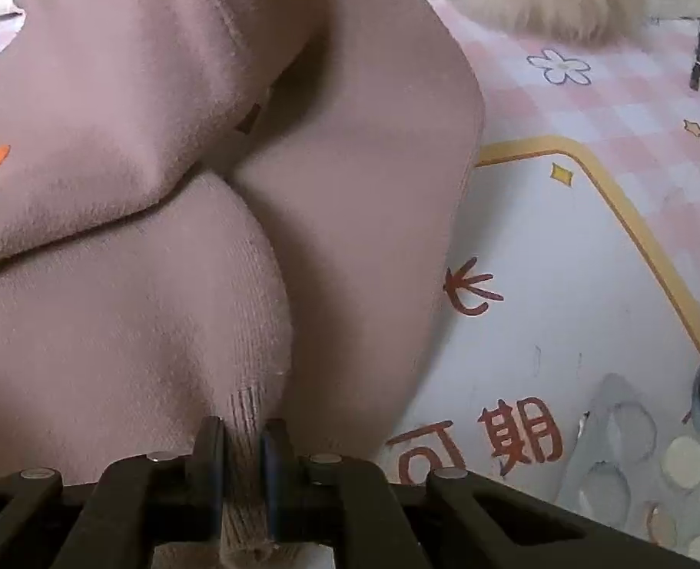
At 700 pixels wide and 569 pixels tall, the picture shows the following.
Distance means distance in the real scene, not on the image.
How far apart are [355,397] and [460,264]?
0.278 ft

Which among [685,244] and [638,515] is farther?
[685,244]

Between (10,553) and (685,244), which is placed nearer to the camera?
(10,553)

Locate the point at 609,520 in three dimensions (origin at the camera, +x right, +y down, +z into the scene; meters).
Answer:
(0.093, 0.078, 0.171)

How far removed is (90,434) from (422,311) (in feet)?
0.364

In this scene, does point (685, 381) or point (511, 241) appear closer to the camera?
point (685, 381)

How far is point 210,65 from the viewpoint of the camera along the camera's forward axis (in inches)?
7.72

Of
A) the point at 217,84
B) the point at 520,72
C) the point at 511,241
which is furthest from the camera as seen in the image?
the point at 520,72

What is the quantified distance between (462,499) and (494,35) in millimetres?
338

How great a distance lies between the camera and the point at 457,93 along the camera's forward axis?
0.656ft

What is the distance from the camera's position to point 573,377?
20.5 cm

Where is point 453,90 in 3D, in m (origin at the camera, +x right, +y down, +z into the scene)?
(0.040, -0.070, 0.200)

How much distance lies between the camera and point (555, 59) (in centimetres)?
33.3

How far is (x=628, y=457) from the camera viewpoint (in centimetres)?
18.5

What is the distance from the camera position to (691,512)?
171 millimetres

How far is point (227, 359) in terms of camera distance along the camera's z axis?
0.156 meters

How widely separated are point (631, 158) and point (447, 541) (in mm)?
268

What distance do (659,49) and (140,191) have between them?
1.246 feet

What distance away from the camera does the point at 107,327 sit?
169 millimetres

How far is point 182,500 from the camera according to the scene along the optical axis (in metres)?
0.086

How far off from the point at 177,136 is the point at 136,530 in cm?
15.8

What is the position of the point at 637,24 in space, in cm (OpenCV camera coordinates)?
(21.9, -18.6, 35.2)

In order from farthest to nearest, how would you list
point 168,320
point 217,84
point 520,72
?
point 520,72
point 217,84
point 168,320
